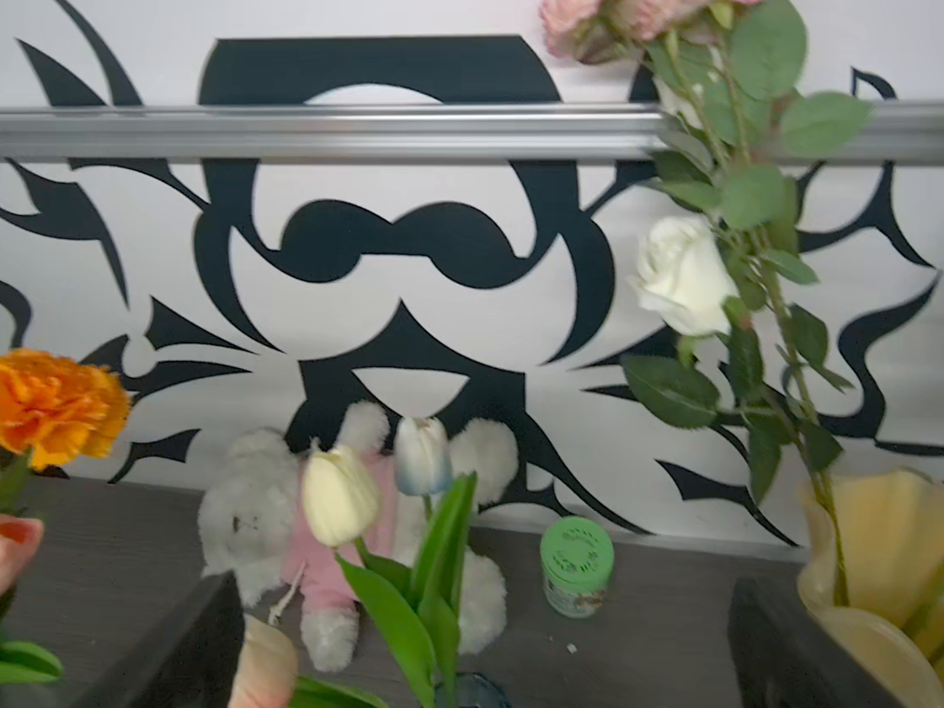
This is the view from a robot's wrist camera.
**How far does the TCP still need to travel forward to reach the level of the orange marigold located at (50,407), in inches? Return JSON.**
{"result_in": 6.3}

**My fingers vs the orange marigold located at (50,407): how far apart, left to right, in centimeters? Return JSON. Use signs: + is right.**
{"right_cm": -23.1}

